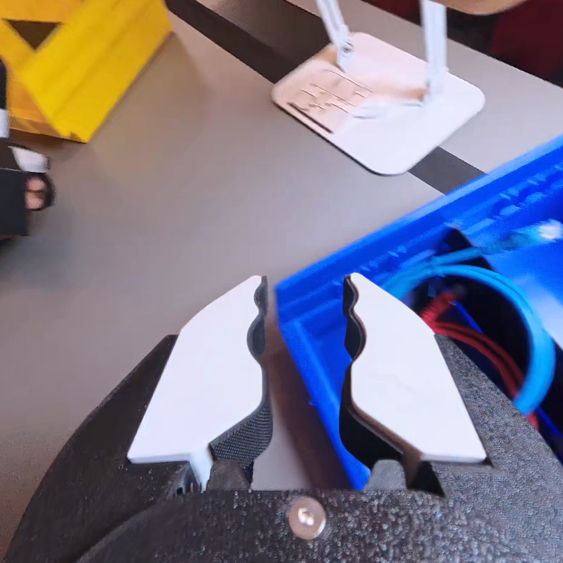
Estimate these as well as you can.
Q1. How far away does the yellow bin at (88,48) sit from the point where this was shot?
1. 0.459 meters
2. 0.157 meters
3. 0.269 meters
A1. 1

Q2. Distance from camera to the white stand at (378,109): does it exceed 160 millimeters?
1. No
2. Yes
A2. 2

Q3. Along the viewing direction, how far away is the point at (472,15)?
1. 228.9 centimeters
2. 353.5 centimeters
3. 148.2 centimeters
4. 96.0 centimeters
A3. 3

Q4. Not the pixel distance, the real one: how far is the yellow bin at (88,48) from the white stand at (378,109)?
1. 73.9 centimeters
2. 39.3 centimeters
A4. 2

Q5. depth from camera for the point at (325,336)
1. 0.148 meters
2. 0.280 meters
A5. 2

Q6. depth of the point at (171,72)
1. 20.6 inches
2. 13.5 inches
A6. 1

